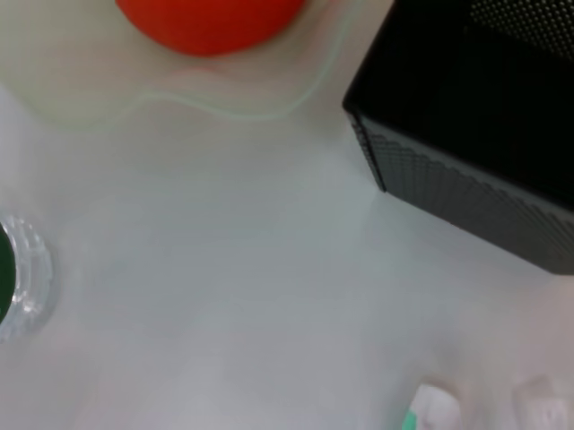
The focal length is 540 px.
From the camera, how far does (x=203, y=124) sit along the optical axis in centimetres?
22.9

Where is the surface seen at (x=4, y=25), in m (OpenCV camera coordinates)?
(-0.135, -0.090, 0.257)

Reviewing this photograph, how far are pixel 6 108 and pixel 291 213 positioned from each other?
14.3 centimetres

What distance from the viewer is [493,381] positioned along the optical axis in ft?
0.633

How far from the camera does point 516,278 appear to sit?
19.6 centimetres

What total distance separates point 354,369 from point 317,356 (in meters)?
0.015

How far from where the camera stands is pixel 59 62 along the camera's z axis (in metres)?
0.248

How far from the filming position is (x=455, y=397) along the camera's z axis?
0.195 m

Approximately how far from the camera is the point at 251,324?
214 mm

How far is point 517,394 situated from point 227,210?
0.127m

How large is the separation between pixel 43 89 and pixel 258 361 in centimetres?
15.6

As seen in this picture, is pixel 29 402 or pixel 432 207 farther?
pixel 29 402

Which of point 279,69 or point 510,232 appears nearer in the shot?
point 510,232

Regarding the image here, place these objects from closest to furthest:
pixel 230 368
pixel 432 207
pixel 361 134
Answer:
pixel 361 134
pixel 432 207
pixel 230 368

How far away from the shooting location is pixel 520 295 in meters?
0.195

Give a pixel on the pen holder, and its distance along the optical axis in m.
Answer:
[465,135], 0.203 m

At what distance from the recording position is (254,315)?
21.4 centimetres

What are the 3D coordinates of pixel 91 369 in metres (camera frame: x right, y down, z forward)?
(-0.083, 0.063, 0.226)
